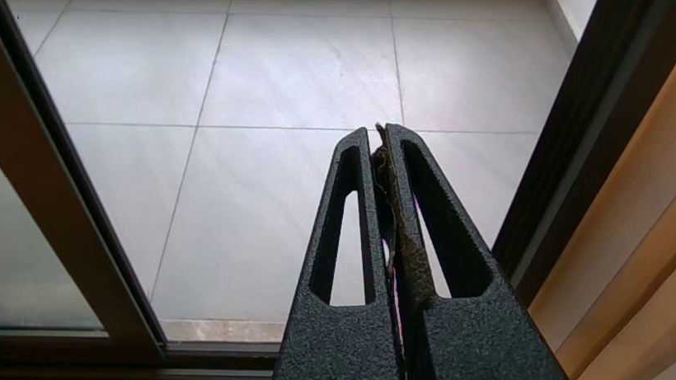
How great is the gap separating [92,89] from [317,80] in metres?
0.682

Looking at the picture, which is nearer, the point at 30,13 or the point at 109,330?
the point at 109,330

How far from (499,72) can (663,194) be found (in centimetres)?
131.0

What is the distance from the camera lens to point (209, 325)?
111.6 cm

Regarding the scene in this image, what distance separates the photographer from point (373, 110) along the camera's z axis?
5.106 feet

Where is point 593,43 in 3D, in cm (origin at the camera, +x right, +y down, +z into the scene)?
(25.2, -14.5, 51.5)

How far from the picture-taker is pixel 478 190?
4.483 feet

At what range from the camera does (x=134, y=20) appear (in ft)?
5.916

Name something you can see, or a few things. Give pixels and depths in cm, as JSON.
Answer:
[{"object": "floor track", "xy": [202, 355], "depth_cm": 103.7}]

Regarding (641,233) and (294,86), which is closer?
(641,233)

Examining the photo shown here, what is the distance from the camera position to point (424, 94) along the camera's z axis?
1.605 m

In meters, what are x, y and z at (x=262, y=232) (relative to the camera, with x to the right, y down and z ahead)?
(-0.183, 0.102, 1.275)

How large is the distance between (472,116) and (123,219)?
99.4 cm

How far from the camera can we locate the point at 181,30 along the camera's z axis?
1.777 m

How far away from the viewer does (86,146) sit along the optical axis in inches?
56.52

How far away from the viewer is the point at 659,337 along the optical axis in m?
0.537

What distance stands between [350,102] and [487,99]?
41.6cm

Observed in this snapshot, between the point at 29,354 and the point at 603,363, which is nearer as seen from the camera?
the point at 603,363
